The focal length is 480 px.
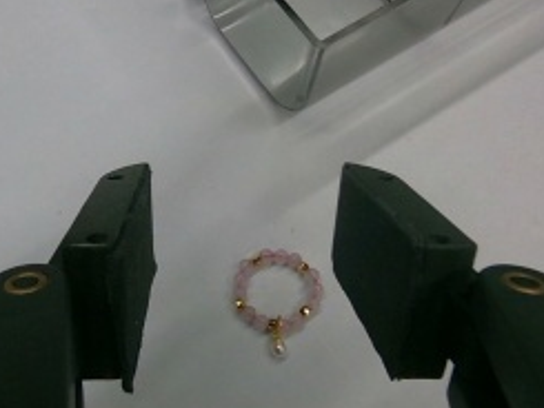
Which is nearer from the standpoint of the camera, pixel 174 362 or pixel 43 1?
pixel 174 362

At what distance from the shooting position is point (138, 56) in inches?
6.94

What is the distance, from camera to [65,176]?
15.7 cm

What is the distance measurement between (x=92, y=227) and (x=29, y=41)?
0.13 meters

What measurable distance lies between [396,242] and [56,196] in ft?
0.38

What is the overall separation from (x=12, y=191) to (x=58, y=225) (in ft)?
0.07

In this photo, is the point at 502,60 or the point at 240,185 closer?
the point at 240,185

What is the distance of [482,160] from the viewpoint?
0.17 meters

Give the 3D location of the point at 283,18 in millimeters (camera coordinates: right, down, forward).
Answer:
(2, -50, 133)

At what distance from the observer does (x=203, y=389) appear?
0.14 m

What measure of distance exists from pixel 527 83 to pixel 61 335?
0.18 m

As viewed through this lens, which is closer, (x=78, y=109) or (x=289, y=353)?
(x=289, y=353)

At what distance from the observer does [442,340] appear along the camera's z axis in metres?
0.09

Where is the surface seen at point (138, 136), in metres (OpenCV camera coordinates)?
(-0.047, -0.024, 0.165)

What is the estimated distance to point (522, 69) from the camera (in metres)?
0.19

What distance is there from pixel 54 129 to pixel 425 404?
0.489ft

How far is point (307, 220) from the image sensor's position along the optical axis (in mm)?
161

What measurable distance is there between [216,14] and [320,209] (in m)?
0.08

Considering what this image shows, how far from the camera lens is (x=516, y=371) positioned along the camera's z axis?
0.06 metres

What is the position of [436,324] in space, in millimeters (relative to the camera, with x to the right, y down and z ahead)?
(27, 20, 84)

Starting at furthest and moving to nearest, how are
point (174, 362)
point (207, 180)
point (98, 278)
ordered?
point (207, 180)
point (174, 362)
point (98, 278)

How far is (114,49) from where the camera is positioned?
0.18 metres

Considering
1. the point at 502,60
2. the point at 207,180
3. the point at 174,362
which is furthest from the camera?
the point at 502,60
